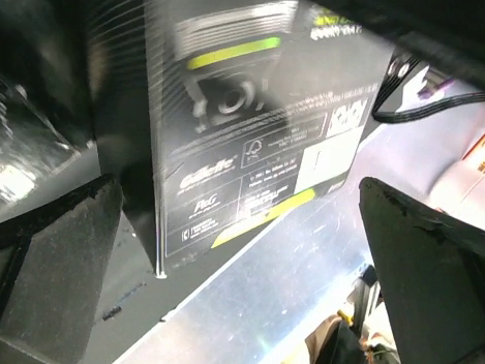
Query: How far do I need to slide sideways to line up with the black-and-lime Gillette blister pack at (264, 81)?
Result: Right: 6 millimeters
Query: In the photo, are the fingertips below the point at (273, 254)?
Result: No
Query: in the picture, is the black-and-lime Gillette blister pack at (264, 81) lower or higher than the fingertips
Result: Higher
